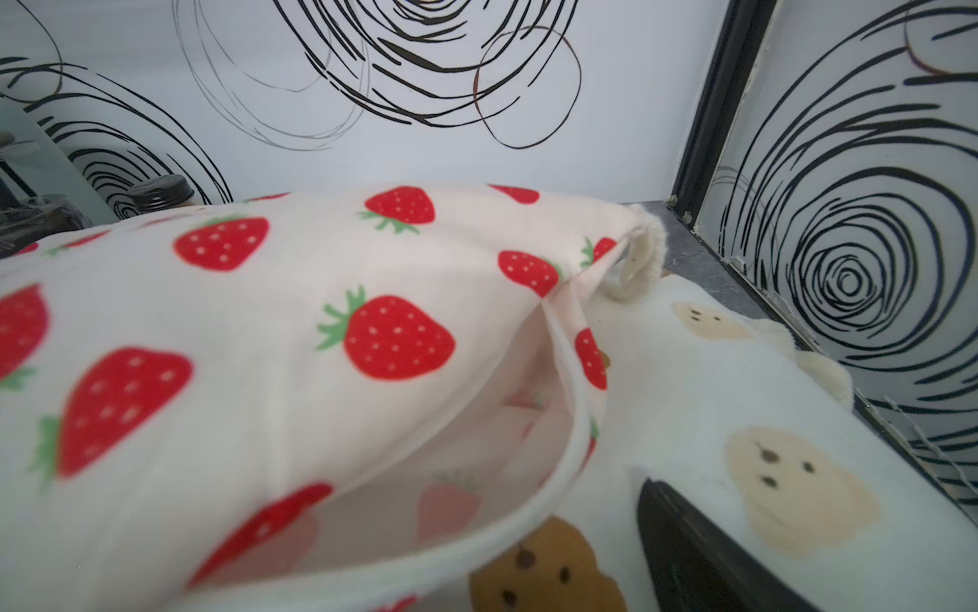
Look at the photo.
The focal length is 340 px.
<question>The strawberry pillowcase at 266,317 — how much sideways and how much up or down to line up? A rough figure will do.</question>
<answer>44 mm to the left, then 55 mm up</answer>
